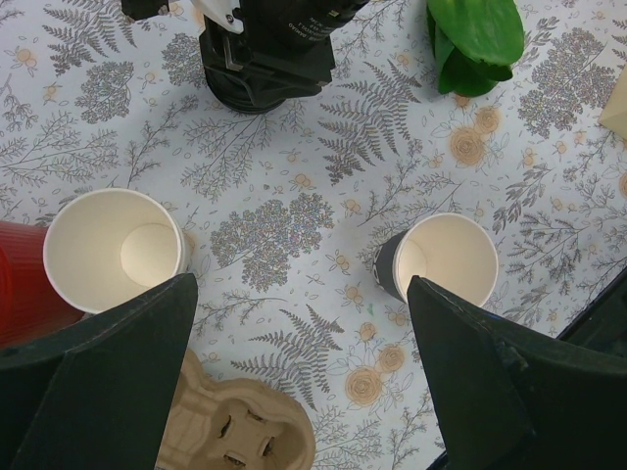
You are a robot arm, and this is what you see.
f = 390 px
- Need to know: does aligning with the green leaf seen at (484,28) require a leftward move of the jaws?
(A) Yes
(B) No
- B
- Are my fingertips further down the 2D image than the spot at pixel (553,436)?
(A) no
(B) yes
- A
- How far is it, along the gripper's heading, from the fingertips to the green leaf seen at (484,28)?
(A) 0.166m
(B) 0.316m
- B
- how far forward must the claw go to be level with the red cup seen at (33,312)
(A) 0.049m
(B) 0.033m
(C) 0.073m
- A
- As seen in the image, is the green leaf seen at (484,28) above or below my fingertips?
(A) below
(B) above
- B
